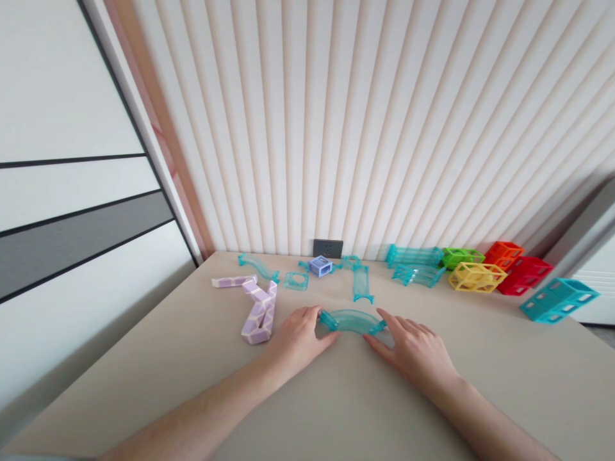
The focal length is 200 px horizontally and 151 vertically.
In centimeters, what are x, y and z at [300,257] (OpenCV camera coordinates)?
(-1.7, 11.2, 64.2)

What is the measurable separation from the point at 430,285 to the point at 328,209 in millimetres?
382

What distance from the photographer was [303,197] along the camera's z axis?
0.51 meters

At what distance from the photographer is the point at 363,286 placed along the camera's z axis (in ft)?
1.65

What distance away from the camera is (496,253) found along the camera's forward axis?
52.4 centimetres

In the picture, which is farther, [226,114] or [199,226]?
[199,226]

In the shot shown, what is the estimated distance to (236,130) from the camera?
0.42 m

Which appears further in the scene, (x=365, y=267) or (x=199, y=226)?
(x=199, y=226)

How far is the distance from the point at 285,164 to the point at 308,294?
41.1cm

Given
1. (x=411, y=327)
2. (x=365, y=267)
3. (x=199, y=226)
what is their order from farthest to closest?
(x=199, y=226), (x=365, y=267), (x=411, y=327)

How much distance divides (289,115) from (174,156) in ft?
0.96

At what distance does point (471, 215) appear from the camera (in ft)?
1.57

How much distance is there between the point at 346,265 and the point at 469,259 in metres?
0.35

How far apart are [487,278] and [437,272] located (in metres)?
0.12

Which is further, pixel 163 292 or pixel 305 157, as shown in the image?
pixel 163 292

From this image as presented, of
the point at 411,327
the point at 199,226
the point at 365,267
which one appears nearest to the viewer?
the point at 411,327

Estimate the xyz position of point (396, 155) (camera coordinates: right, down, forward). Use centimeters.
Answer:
(19.5, -21.6, 40.4)

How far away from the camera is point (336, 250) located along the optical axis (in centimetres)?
61.0

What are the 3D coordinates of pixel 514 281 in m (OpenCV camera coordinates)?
(0.528, 0.171, 0.460)

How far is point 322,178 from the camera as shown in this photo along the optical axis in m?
0.47

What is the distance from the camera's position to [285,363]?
11.62 inches

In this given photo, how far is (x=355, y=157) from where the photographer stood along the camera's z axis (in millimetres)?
420

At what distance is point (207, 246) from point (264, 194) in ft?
1.10
